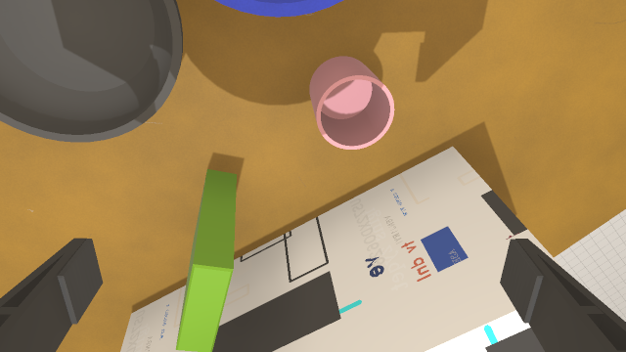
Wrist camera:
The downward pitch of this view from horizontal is 59 deg.
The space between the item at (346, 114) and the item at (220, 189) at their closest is 52 millimeters.
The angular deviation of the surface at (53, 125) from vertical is 6 deg.
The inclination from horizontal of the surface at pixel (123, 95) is 48 deg.
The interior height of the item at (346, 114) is 28 millimeters.
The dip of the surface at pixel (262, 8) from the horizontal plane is 0 deg.
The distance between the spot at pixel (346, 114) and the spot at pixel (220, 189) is 71 millimeters.
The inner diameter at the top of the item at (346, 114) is 30 millimeters.
